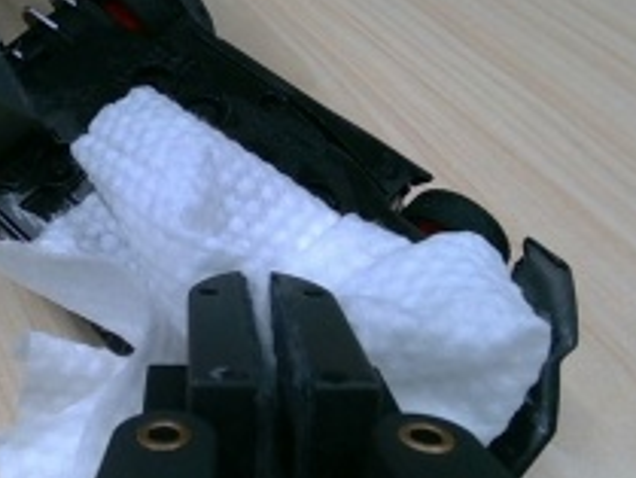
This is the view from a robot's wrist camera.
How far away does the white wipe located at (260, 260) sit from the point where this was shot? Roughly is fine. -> 103mm
